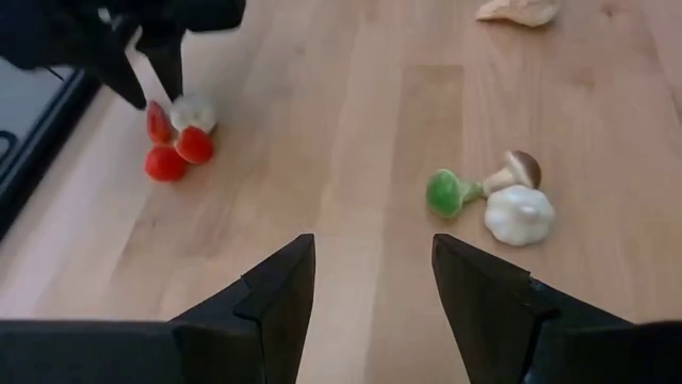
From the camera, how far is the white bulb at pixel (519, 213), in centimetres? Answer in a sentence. From the lens, the white bulb at pixel (519, 213) is about 19 cm away.
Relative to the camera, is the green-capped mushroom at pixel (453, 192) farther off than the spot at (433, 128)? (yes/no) no
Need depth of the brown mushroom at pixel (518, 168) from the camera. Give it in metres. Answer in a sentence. Measured from the camera, the brown mushroom at pixel (518, 168) is 0.21 m away.
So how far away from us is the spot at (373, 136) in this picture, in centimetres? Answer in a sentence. The spot at (373, 136) is at a depth of 27 cm.
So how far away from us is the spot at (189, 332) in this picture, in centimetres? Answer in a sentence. The camera sees the spot at (189, 332) at a depth of 4 cm.
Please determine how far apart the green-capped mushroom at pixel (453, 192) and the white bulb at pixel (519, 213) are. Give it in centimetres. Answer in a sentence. The white bulb at pixel (519, 213) lies at a distance from the green-capped mushroom at pixel (453, 192) of about 4 cm.
